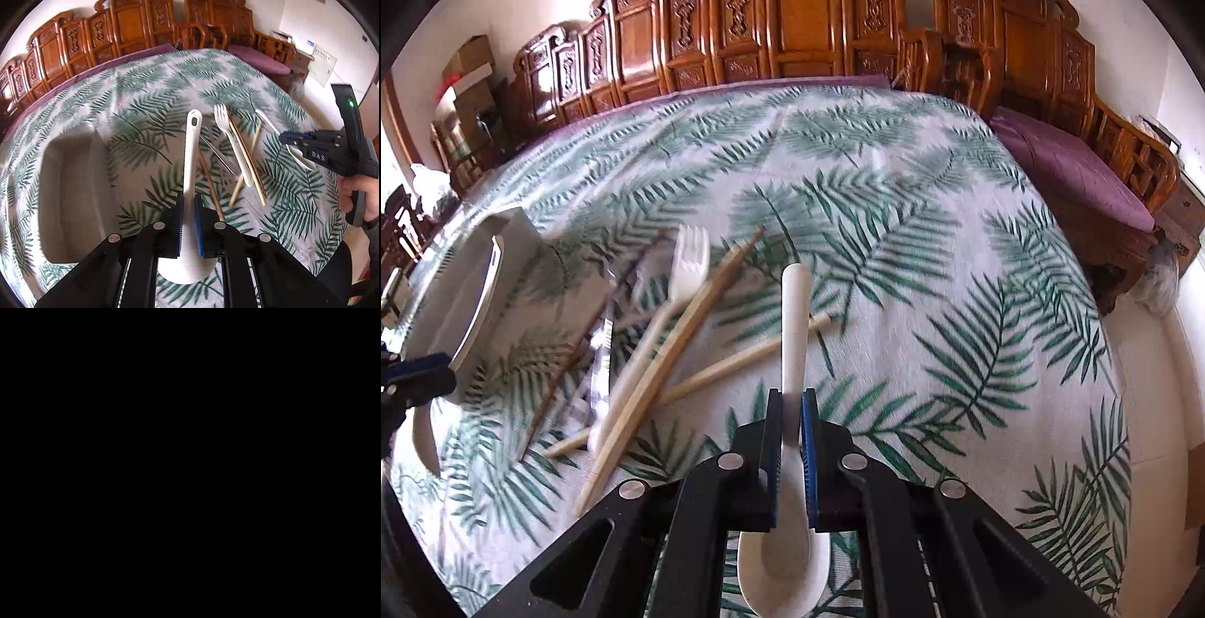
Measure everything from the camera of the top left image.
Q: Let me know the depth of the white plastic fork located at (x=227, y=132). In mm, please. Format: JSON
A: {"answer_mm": 245}
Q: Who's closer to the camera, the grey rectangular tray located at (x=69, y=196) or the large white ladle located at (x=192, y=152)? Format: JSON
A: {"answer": "large white ladle"}
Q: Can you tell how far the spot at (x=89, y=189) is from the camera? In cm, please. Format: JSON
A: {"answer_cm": 18.7}
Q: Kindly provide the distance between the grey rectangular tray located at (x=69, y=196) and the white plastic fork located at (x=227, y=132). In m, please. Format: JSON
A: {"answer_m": 0.295}
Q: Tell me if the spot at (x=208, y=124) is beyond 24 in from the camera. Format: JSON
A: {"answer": false}
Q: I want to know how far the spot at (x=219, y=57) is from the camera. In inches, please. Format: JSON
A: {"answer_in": 18.6}
